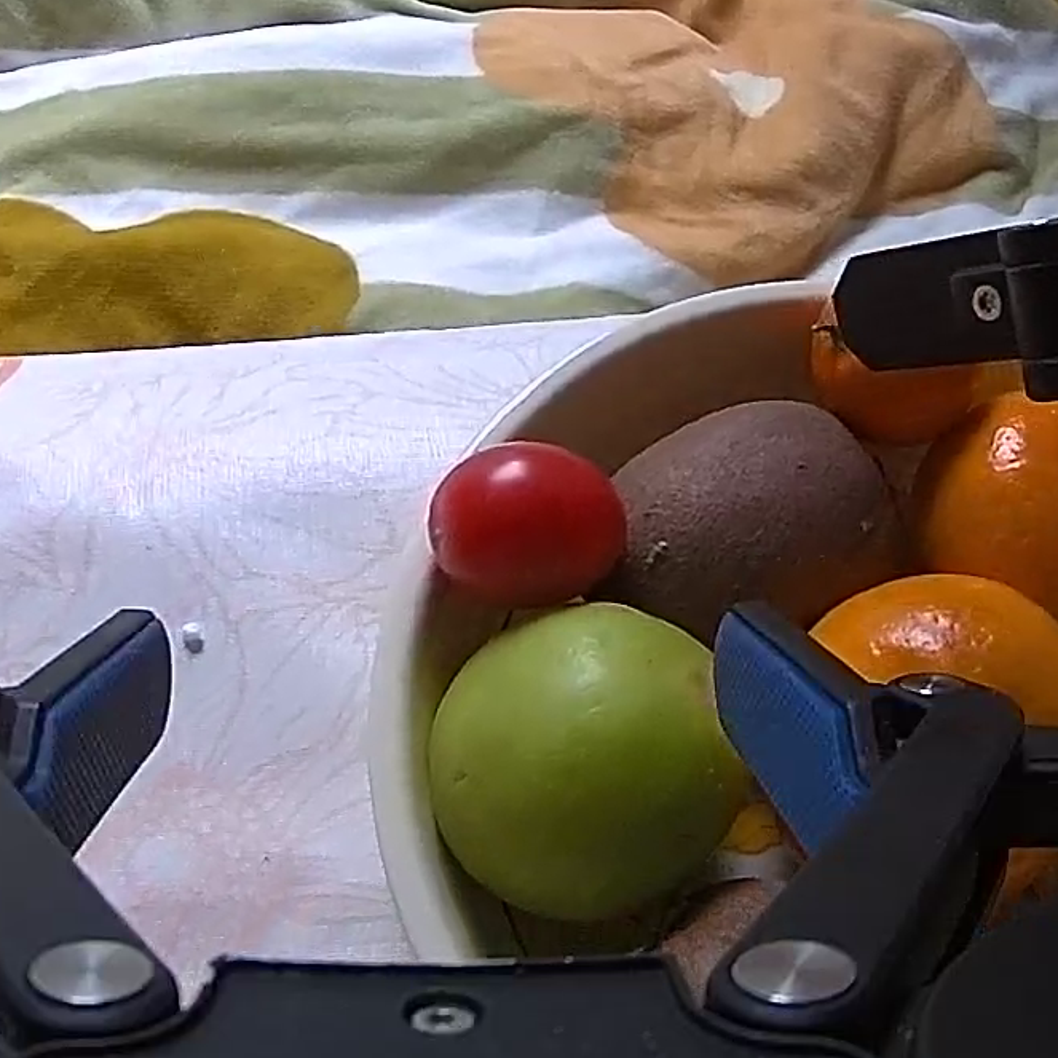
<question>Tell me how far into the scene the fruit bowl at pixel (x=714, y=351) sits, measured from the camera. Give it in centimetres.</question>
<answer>About 24.5 centimetres.</answer>
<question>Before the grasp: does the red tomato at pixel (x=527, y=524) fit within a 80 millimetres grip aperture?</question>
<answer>Yep</answer>
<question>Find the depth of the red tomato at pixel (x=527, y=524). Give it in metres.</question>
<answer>It's roughly 0.195 metres from the lens.</answer>
